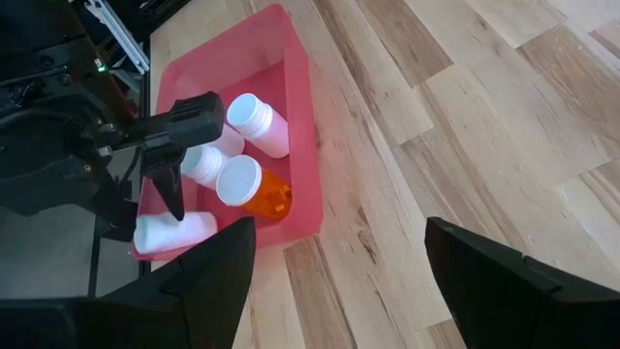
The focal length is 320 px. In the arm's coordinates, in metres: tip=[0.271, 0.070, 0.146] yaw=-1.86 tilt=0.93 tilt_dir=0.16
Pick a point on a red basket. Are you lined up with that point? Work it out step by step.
Red basket: pixel (301, 145)
Where the gripper would land, going straight down: (439, 280)
Gap right in the picture ≈ -0.091 m
Gap up in the picture ≈ 0.115 m
Picture right, in the arm's axes = (cos(yaw), sin(yaw)) = (cos(-1.86), sin(-1.86)) = (-0.285, -0.958)
Picture up, in the arm's axes = (-sin(yaw), cos(yaw)) = (0.958, -0.285)
Move = gap right × picture right + gap up × picture up = -0.091 × (-0.285, -0.958) + 0.115 × (0.958, -0.285) = (0.136, 0.054) m
Target = tip + move = (0.271, 0.070) + (0.136, 0.054) = (0.407, 0.124) m
Length of the move = √(0.136² + 0.054²) = 0.146 m
Lined up (within 0.02 m)? 0.146 ≥ 0.02, so no
